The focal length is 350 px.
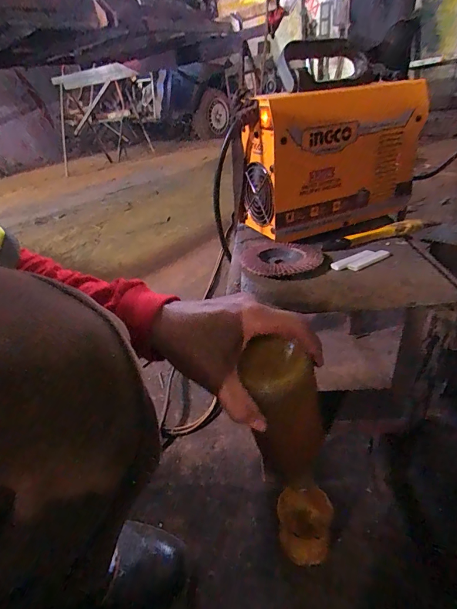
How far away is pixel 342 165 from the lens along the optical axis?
46.5 cm

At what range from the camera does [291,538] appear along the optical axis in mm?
384

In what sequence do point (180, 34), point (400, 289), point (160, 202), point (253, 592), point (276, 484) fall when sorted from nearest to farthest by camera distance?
point (400, 289) < point (253, 592) < point (276, 484) < point (160, 202) < point (180, 34)

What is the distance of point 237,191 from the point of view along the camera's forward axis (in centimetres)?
55.1

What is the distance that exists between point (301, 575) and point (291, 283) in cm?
33.9

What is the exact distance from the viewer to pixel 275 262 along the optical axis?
42.1 centimetres

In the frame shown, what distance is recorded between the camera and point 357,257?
41.8 centimetres

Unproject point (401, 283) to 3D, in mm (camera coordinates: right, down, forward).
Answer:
(180, -22, 368)

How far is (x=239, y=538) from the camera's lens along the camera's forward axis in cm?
45.0

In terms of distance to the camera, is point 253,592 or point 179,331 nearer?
point 179,331

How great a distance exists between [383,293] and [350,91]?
0.845ft

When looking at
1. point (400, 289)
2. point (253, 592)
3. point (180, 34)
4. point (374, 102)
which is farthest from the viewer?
point (180, 34)

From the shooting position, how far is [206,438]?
0.575 m

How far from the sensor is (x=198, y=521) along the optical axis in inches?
18.60

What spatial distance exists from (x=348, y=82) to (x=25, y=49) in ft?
7.133

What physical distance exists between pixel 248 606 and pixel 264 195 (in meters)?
0.490

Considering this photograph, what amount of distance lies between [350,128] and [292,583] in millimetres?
551

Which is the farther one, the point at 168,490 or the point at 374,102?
the point at 168,490

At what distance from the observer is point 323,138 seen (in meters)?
0.435

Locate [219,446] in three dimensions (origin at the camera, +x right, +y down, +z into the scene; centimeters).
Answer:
(-1.4, 22.6, 56.1)

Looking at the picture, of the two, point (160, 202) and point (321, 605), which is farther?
point (160, 202)

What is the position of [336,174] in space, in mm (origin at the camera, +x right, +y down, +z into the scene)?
(143, -172, 468)

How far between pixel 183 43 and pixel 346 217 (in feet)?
7.878
